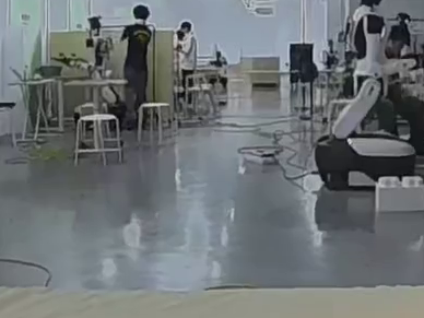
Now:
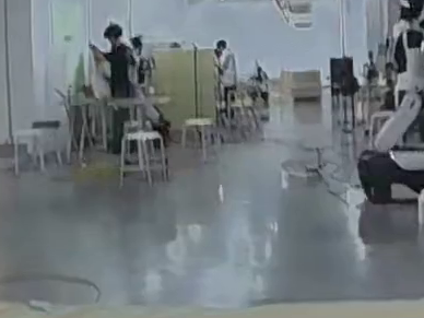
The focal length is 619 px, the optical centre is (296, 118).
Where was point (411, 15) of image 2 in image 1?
[372, 1]
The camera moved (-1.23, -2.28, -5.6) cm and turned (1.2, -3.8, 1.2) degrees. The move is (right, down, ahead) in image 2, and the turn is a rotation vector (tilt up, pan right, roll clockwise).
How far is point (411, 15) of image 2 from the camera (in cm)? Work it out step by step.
In image 1: (372, 1)
Lens distortion: small
With the camera's turn undone = (372, 1) rotated by (-1.2, 3.8, -1.2) degrees = (411, 11)
Disparity in y = 11 − 15 = -4 px, too small to triangulate
Depth ≈ 441.9 cm
